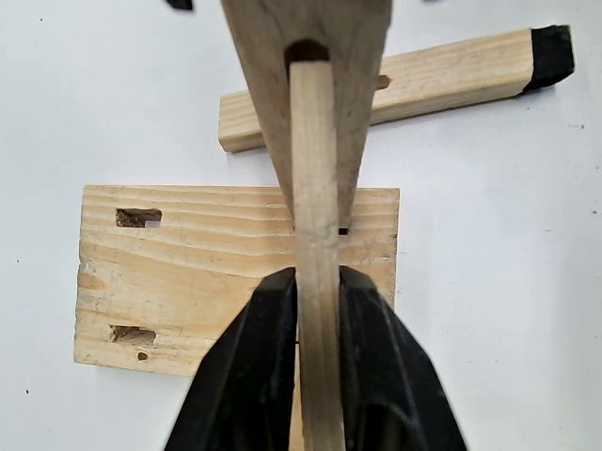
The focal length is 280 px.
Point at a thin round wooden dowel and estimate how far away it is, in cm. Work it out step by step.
Location: (314, 178)
Opposite edges: (294, 247), (337, 245)
Size in pixels = √((337 − 294)² + (247 − 245)²) = 43 px
Actual size ≈ 1.2 cm
Depth = focal length × actual size / size in pixels = 280 × 1.2 / 43 = 7.8 cm
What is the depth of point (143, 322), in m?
0.168
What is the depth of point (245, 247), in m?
0.160
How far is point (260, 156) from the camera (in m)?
0.208
